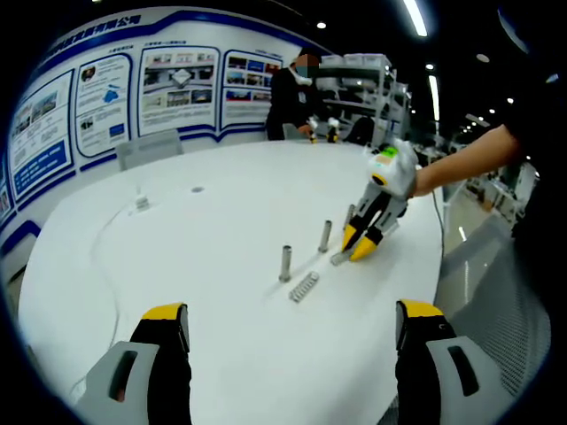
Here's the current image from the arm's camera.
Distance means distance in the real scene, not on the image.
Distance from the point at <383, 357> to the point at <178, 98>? They're about 93.0in apart.
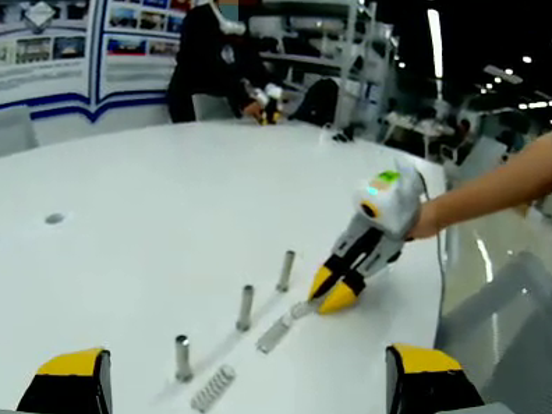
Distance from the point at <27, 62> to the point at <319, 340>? They're about 87.7in apart.
